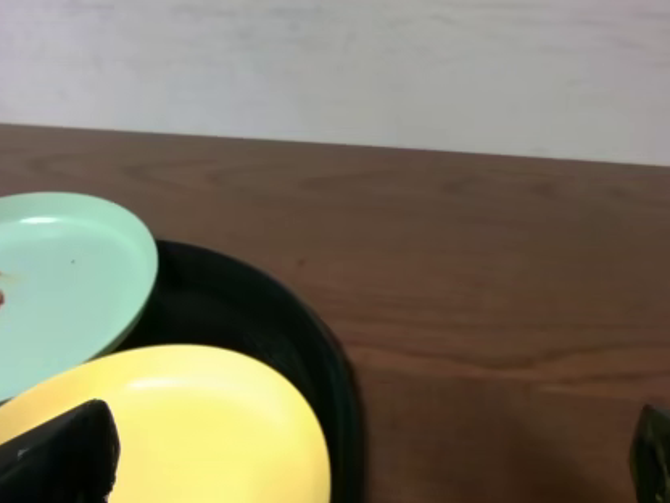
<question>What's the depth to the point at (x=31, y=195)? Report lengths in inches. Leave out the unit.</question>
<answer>15.8</answer>
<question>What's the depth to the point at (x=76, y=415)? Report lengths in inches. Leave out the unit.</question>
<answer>3.4</answer>
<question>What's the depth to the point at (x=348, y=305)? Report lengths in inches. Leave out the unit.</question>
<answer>14.7</answer>
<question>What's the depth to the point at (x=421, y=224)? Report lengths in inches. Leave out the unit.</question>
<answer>18.3</answer>
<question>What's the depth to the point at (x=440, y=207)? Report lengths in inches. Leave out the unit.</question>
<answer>19.4</answer>
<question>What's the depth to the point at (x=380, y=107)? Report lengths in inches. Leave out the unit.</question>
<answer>22.5</answer>
